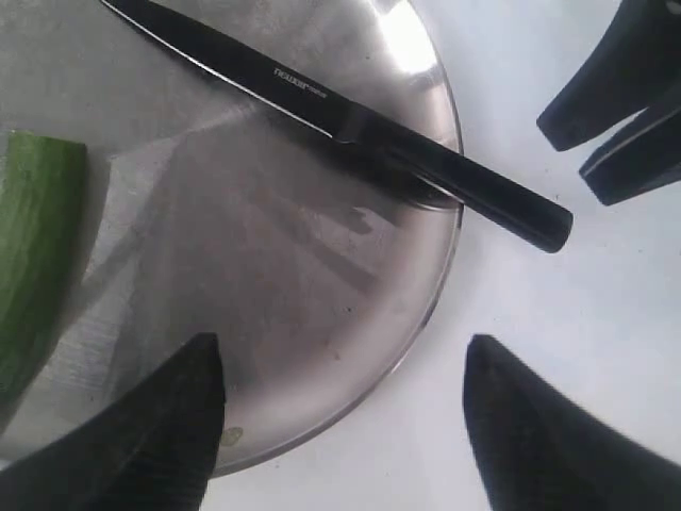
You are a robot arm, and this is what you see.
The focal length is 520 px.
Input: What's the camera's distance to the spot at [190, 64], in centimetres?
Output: approximately 22.2cm
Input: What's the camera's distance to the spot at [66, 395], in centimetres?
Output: approximately 17.8cm
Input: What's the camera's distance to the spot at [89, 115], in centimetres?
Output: approximately 20.1cm
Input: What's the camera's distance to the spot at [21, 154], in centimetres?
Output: approximately 17.2cm
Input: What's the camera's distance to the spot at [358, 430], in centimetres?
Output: approximately 21.7cm
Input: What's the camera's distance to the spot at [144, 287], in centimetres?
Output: approximately 19.5cm
